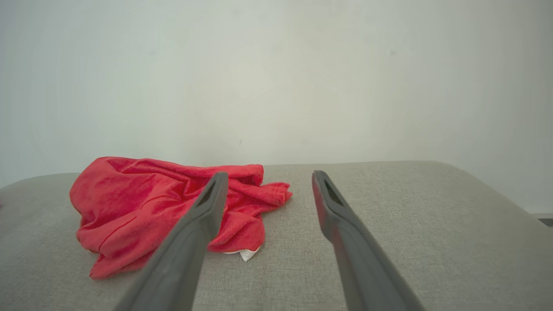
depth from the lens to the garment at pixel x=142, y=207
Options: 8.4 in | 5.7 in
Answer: 8.4 in
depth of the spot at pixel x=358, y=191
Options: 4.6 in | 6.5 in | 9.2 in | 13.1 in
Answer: 13.1 in
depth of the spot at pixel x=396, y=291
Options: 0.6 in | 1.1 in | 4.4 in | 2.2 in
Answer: 2.2 in
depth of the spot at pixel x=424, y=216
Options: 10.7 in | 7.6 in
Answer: 10.7 in
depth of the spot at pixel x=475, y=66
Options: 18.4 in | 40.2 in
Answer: 18.4 in
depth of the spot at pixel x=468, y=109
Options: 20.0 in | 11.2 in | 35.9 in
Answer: 20.0 in
